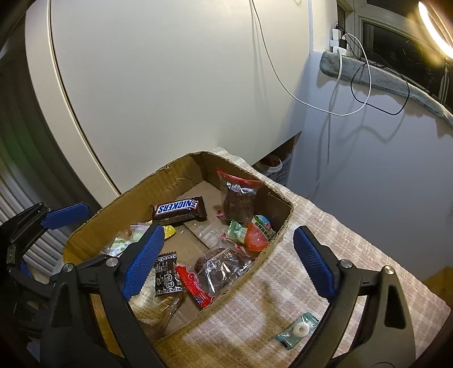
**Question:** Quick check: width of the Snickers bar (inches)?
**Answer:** 1.1 inches

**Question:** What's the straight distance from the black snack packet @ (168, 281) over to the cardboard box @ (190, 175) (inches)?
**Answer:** 6.5 inches

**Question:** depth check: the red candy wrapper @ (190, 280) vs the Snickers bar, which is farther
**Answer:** the Snickers bar

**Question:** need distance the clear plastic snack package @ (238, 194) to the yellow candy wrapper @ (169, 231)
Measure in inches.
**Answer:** 4.2 inches

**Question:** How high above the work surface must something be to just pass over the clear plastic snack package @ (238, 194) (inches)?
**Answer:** 2.6 inches

